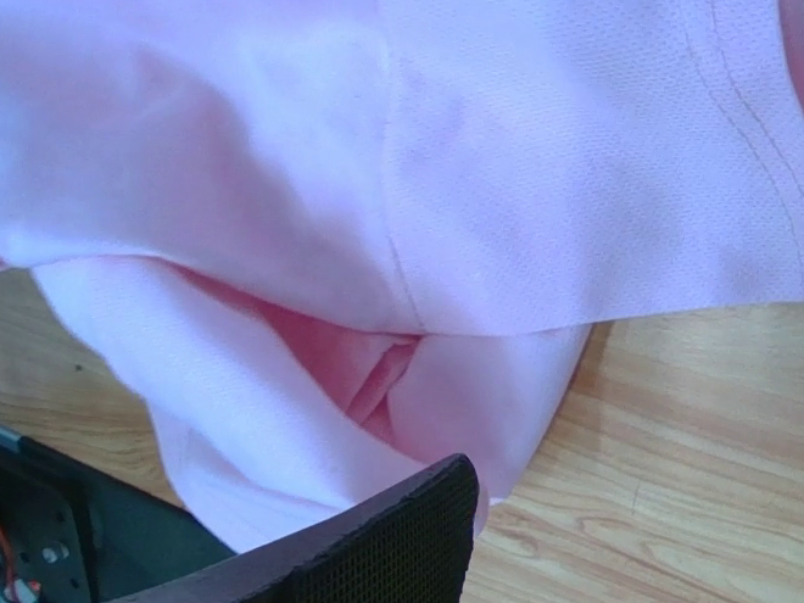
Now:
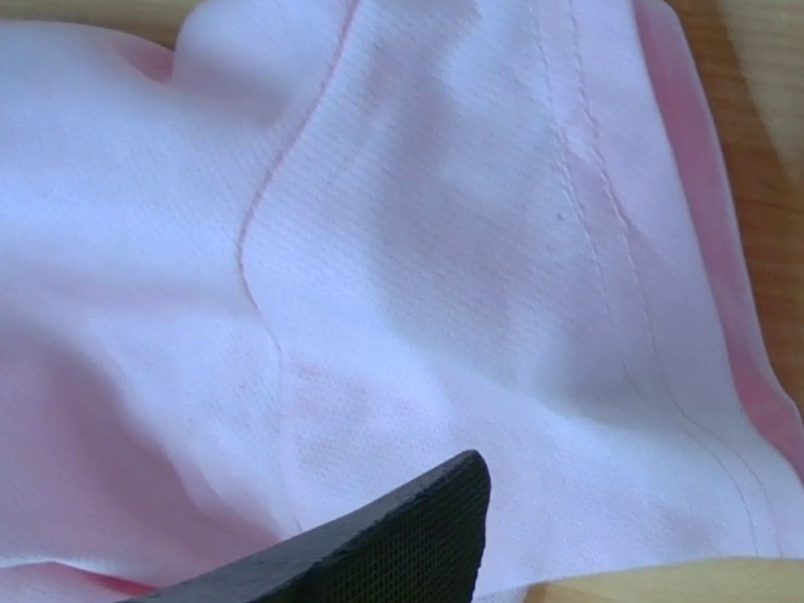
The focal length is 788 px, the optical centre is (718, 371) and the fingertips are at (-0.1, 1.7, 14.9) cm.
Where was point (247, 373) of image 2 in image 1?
[362, 82]
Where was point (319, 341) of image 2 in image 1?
[428, 48]
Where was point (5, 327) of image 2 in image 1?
[167, 51]
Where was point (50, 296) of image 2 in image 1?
[201, 13]
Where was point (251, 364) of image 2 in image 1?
[365, 73]
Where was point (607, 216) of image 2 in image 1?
out of view
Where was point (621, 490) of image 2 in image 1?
[682, 225]
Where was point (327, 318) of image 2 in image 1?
[438, 21]
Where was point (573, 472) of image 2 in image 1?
[638, 201]
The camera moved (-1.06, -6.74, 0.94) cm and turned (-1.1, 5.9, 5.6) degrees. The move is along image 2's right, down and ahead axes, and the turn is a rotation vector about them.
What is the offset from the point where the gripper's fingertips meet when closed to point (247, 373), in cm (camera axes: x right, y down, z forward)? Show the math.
Match in image 1: (362, 82)
Lens distortion: small
Without the rotation = (362, 82) rotated by (1.1, -5.9, -5.6) degrees = (226, 90)
Shift in y = 90 - 373 = -283 px
Pixels from centre = 90 - 371 = -281 px
Depth = (focal length * move down - pixels from centre * move ahead) / shift = (788 * (-6.74) - (-281) * 0.94) / (-283) = (-5311.12 - (-264.14)) / (-283) = -5046.98 / (-283) = 17.8 cm
Right of the camera = (x - centre x) * depth / focal length = (247 - 718) * 17.8 / 788 = -10.6 cm
Down from the camera = (y - centre y) * depth / focal length = (373 - 371) * 17.8 / 788 = 0.0 cm
From the fingertips = (right, down, depth) - fingertips = (-10.6, 0.0, 17.8) - (-0.1, 1.7, 14.9) = (-10.5, -1.7, 2.9) cm
Would the fingertips close on that exact spot? no
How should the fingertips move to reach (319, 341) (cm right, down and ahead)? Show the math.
Match in image 1: (428, 48)
Lens distortion: small
Without the rotation = (428, 48) rotated by (1.1, -5.9, -5.6) degrees = (296, 50)
Shift in y = 50 - 341 = -291 px
Pixels from centre = 50 - 371 = -321 px
Depth = (focal length * move down - pixels from centre * move ahead) / shift = (788 * (-6.74) - (-321) * 0.94) / (-291) = (-5311.12 - (-301.74)) / (-291) = -5009.38 / (-291) = 17.2 cm
Right of the camera = (x - centre x) * depth / focal length = (319 - 718) * 17.2 / 788 = -8.7 cm
Down from the camera = (y - centre y) * depth / focal length = (341 - 371) * 17.2 / 788 = -0.7 cm
From the fingertips = (right, down, depth) - fingertips = (-8.7, -0.7, 17.2) - (-0.1, 1.7, 14.9) = (-8.6, -2.4, 2.3) cm
Would the fingertips close on that exact spot? no
